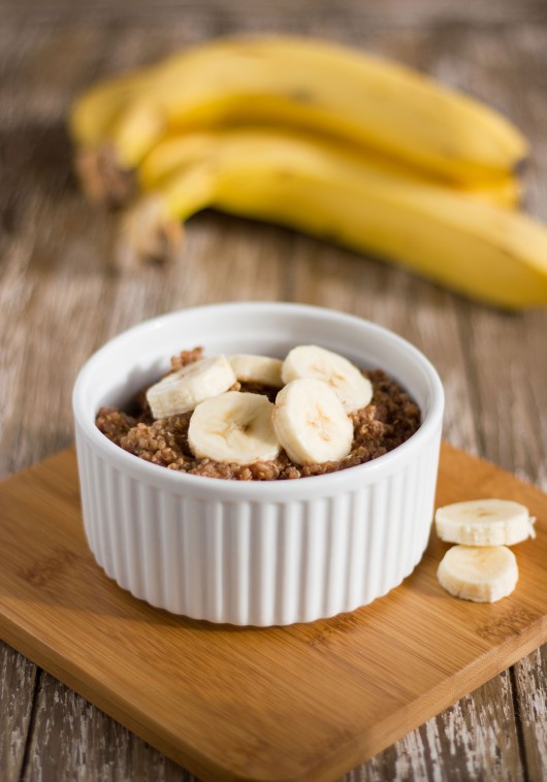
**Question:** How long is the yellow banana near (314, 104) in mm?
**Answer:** 184

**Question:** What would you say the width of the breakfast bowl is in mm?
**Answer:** 92

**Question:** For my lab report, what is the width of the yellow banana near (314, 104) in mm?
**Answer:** 36

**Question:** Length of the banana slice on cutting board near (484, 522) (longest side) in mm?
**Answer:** 27

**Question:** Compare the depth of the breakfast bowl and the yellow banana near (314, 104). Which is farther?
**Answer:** yellow banana

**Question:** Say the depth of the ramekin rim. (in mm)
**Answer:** 421

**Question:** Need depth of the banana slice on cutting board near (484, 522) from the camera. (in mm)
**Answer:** 472

